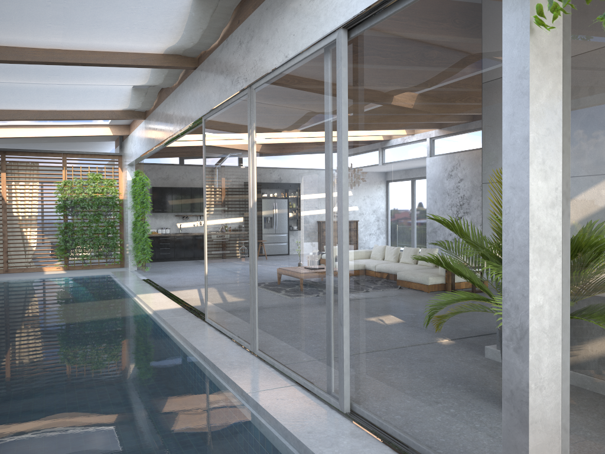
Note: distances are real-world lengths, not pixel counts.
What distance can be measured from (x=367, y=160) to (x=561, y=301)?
63.3 inches

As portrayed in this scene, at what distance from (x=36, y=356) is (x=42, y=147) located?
372 inches

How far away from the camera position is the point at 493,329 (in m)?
2.58

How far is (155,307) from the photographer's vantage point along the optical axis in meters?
8.17

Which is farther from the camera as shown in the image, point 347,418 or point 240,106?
point 240,106

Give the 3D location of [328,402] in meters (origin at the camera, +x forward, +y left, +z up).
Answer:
(3.93, -0.20, -1.32)

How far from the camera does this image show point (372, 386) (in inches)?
140

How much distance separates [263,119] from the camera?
5.02 metres

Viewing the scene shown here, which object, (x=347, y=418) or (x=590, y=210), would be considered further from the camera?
(x=347, y=418)

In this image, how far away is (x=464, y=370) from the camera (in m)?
2.77

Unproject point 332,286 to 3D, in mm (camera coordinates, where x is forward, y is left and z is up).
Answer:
(3860, -224, -437)

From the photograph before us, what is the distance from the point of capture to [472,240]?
2.70m

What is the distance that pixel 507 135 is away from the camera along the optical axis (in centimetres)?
236

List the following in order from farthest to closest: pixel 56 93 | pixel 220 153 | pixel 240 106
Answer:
pixel 56 93 > pixel 220 153 > pixel 240 106

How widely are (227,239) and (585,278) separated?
4227 mm

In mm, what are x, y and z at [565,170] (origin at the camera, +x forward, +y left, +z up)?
(2378, -1195, 256)

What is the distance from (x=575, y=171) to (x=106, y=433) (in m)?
3.32

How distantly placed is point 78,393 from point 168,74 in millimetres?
5126

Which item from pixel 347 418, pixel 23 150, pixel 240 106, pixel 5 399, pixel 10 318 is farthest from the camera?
pixel 23 150

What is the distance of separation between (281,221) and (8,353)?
11.4 feet

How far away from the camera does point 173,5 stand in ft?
17.8

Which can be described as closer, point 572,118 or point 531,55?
point 531,55

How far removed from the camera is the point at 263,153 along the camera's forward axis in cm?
505
